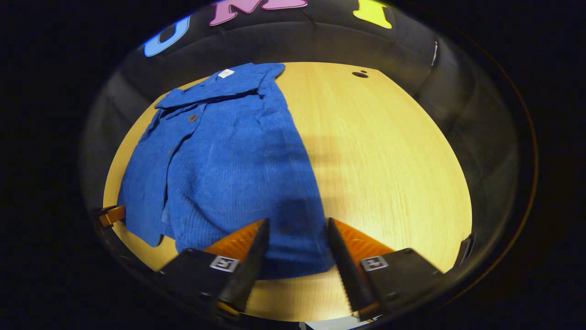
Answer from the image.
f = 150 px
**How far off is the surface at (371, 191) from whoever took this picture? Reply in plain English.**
Measured from the camera, the surface at (371, 191) is 6.2 inches away.

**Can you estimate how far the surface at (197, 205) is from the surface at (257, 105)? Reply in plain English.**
The surface at (257, 105) and the surface at (197, 205) sit about 8.5 inches from each other.

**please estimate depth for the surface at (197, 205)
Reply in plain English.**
The depth of the surface at (197, 205) is 5.4 inches.

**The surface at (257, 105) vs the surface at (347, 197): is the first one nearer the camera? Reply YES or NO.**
NO

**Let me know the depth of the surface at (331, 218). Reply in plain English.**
The surface at (331, 218) appears at a camera distance of 5.4 inches.

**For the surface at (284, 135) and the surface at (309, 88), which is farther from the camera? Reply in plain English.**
When the surface at (284, 135) and the surface at (309, 88) are compared by camera distance, the farther is the surface at (309, 88).

